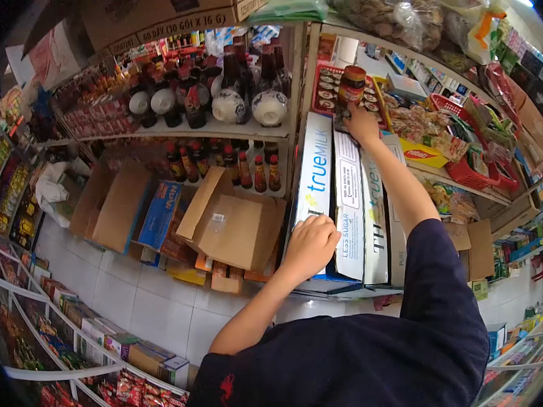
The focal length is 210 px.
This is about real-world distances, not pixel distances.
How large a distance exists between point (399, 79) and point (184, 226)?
0.995m

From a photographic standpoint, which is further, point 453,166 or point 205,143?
point 205,143

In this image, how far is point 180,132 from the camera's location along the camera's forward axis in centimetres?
69.4

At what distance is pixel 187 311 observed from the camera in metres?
1.160

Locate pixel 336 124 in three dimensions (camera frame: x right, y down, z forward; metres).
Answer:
(0.153, -0.189, 0.457)

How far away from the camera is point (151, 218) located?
28.44 inches

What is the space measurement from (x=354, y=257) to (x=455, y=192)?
3.649ft

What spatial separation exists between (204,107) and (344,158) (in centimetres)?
48.7

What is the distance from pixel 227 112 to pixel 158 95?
0.251 metres

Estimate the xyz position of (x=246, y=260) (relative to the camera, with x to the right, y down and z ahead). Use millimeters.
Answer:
(-99, 222, 798)

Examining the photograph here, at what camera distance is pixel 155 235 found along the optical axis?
692 mm

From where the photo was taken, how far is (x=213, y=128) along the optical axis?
0.681 meters

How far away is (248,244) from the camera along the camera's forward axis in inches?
32.57

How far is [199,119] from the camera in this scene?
2.128 ft

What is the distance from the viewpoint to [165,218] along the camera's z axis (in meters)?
0.718

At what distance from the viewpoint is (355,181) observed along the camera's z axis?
1.310ft

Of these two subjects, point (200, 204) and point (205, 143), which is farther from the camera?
point (205, 143)

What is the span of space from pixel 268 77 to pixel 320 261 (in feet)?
1.609

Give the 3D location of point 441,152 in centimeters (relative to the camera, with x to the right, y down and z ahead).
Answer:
(55.5, -17.0, 50.1)

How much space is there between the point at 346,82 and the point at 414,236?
483 millimetres
